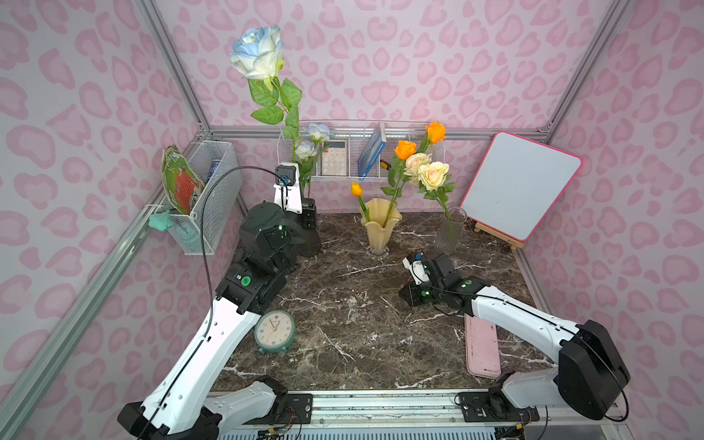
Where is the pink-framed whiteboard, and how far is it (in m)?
(513, 188), 0.926 m
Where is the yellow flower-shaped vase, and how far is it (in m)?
(378, 234), 0.940 m
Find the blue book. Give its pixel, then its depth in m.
(370, 155), 0.913 m
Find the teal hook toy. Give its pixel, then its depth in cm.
(161, 221), 63.7 cm
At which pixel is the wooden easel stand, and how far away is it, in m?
(514, 244), 1.075 m
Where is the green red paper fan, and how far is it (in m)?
(182, 184), 0.769 m
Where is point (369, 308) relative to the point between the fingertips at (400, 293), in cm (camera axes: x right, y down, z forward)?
-9.2, 7.0, 9.7
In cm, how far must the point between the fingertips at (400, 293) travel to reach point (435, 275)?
19.9
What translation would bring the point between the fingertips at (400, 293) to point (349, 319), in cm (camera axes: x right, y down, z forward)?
-16.0, 10.1, 6.9
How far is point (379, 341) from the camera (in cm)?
87.1
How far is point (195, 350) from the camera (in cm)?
39.5
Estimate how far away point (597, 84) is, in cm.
80.3
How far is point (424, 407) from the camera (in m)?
0.77
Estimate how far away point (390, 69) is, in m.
0.84
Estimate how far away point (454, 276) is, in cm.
66.3
